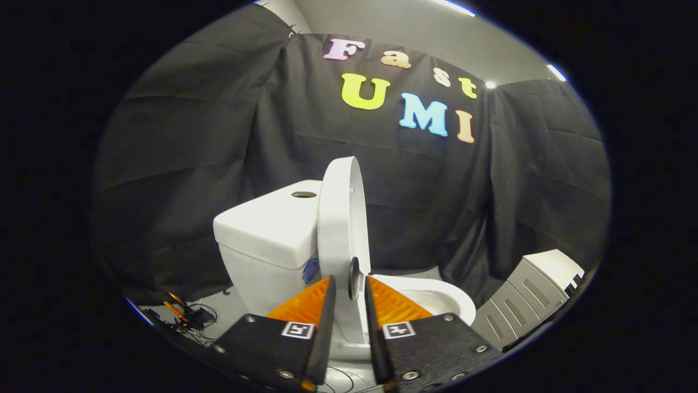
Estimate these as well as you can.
Q1. Please tell me whether the grey floor at (229,311) or point (482,117) is farther from the camera.
A1. point (482,117)

Q2. Find the depth of point (389,76).
A2. 90.1 cm

Q3. Please compute the straight-line distance between the grey floor at (229,311) and point (482,117).
A3. 227.1 cm

Q4. What's the z-distance of point (445,113) from the camera?
A4. 98.1 cm

